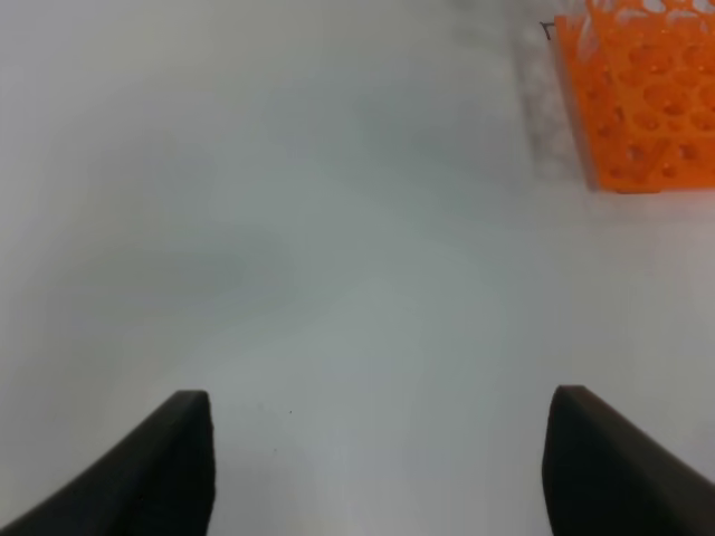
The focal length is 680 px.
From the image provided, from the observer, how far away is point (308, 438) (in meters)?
0.345

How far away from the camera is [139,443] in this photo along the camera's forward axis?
10.8 centimetres

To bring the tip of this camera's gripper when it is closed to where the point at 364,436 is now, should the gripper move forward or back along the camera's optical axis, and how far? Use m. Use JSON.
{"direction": "forward", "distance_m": 0.223}

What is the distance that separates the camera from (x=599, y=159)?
0.461 metres

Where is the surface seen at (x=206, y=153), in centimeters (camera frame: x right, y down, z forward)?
(-10.8, -8.1, 46.8)

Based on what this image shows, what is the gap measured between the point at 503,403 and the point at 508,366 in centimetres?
2.3

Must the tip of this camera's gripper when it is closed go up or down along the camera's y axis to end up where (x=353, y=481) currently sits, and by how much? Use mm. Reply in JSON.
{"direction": "down", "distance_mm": 73}

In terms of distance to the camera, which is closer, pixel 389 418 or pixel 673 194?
pixel 389 418

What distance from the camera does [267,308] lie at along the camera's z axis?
1.287ft

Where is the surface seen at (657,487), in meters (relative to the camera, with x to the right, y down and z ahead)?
(0.043, 0.031, 0.099)

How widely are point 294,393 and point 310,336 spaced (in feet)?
0.118

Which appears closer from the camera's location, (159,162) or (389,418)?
(389,418)

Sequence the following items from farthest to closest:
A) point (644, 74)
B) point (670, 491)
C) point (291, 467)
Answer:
point (644, 74) > point (291, 467) > point (670, 491)

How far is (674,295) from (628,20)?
18.4 centimetres

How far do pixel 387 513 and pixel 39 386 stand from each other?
0.192 metres

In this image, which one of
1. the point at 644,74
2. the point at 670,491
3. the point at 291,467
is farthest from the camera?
the point at 644,74

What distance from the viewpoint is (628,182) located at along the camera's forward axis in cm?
44.7

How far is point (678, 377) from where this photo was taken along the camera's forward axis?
0.375m

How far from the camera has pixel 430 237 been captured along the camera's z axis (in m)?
0.430

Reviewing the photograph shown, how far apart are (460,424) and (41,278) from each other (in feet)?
0.835

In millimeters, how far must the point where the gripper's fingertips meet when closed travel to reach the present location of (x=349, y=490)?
220

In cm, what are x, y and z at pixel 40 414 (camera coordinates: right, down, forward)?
(-16.4, 7.3, 34.8)

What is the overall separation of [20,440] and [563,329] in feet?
0.964

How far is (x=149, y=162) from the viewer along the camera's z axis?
0.460 m

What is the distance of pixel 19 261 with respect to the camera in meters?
0.406

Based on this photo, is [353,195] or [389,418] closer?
[389,418]

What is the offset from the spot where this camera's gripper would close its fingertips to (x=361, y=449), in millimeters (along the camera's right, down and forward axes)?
(-5, 60, 219)
